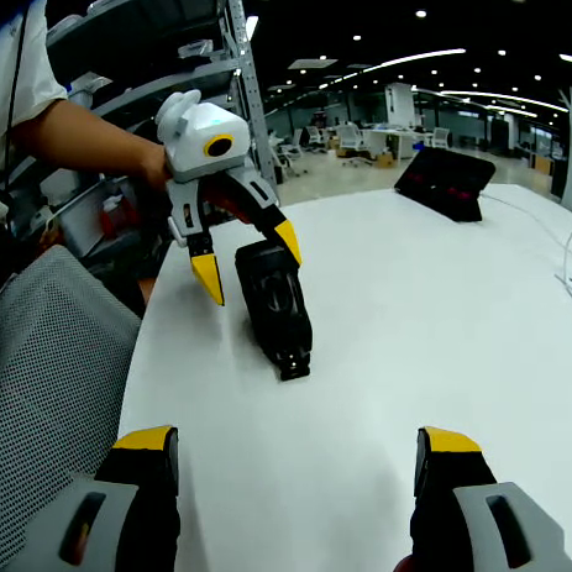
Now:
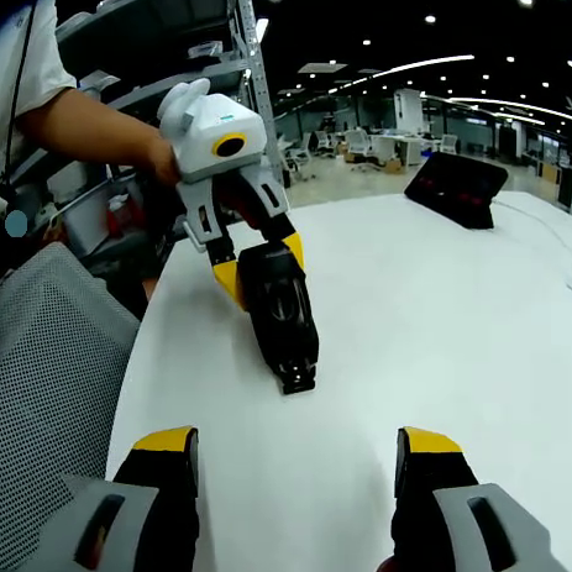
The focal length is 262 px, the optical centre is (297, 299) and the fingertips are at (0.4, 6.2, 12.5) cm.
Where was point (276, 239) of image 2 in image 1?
[272, 236]
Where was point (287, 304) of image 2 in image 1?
[281, 297]
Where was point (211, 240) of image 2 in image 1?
[192, 234]
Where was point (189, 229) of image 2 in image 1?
[174, 224]
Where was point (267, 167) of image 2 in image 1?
[252, 168]
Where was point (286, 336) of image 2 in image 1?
[280, 326]
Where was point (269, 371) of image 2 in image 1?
[267, 359]
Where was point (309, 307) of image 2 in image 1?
[302, 299]
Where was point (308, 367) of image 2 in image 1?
[303, 355]
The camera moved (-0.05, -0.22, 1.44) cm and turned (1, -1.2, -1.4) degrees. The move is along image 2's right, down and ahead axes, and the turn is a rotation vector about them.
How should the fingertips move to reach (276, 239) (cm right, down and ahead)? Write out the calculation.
Same point in image 1: (272, 236)
Lens distortion: small
Without the rotation = (272, 236) rotated by (-1, 1.2, 1.4) degrees = (279, 240)
Disparity in x = 279 - 276 = 3 px, too small to triangulate
Depth by eye ≈ 24.0 cm
Right of the camera ≈ -2.0 cm
Down from the camera ≈ -5.7 cm
Offset = (right, down, depth) - fingertips = (-2.0, -5.7, 24.0) - (0.4, 6.2, 12.5) = (-2.4, -11.9, 11.5) cm
Between the fingers? no
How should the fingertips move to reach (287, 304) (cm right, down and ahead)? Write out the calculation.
Same point in image 1: (281, 297)
Lens distortion: small
Without the rotation = (281, 297) rotated by (-1, 1.2, 1.4) degrees = (286, 301)
Disparity in y = 301 - 304 = -3 px, too small to triangulate
Depth by eye ≈ 18.3 cm
Right of the camera = (x - centre x) · depth / focal length = (287 - 297) · 18.3 / 262 = -0.7 cm
Down from the camera = (y - centre y) · depth / focal length = (304 - 299) · 18.3 / 262 = 0.3 cm
Offset = (right, down, depth) - fingertips = (-0.7, 0.3, 18.3) - (0.4, 6.2, 12.5) = (-1.1, -5.9, 5.8) cm
Between the fingers? no
